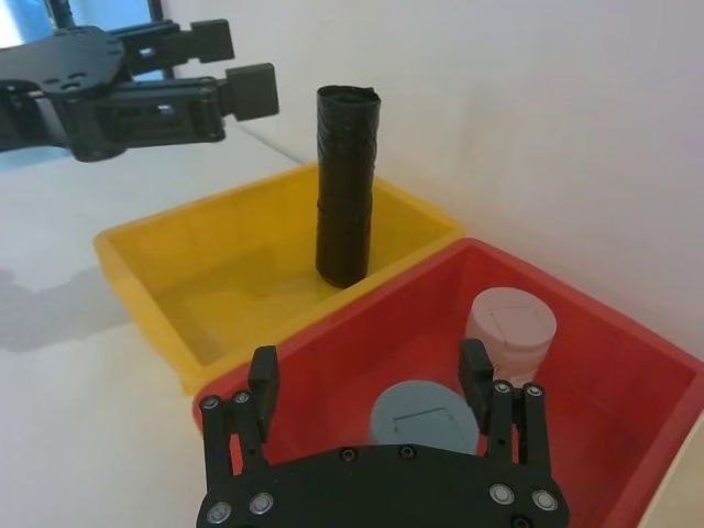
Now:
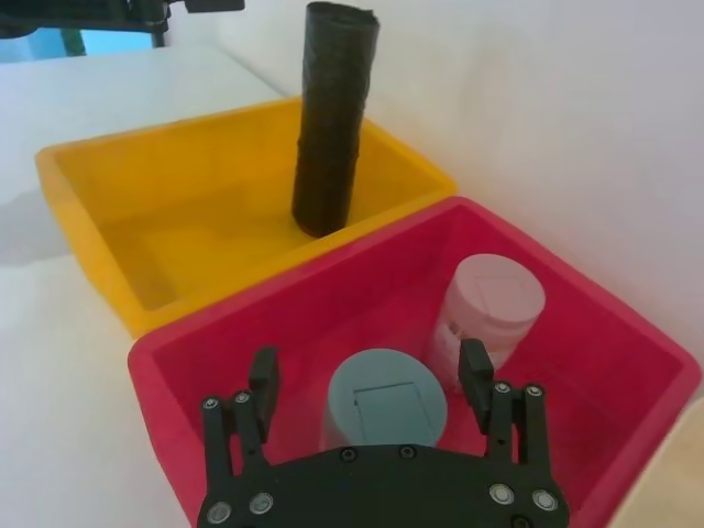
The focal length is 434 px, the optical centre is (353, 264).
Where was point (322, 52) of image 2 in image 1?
[334, 128]
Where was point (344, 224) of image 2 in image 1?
[366, 274]
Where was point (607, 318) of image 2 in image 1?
[619, 335]
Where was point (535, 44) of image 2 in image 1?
[518, 99]
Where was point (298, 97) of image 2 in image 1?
[314, 165]
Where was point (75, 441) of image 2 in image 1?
[142, 493]
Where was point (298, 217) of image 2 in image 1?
[322, 271]
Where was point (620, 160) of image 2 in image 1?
[610, 190]
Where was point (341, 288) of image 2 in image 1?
[370, 332]
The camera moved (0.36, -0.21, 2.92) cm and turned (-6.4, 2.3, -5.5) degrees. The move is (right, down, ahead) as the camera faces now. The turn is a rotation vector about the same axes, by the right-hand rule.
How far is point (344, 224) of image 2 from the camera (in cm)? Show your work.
Same point in image 1: (366, 274)
Lens distortion: small
With the camera's turn undone = (366, 274) rotated by (6.4, -2.3, 5.5) degrees = (350, 226)
Parallax in x = 350 - 344 = 6 px, too small to triangulate
Depth by eye ~ 34.4 cm
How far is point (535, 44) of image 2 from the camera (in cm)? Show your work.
Same point in image 1: (518, 99)
Lens distortion: small
With the camera's turn undone = (518, 99) rotated by (6.4, -2.3, 5.5) degrees = (524, 61)
Parallax in y = 61 - 44 = 17 px
Pixels from centre = 61 - 264 = -203 px
Depth = (focal length * move down - pixels from centre * move ahead) / parallax = (434 * (-0.21) - (-203) * 2.92) / 17 = (-91.14 - (-592.76)) / 17 = 501.62 / 17 = 29.5 cm
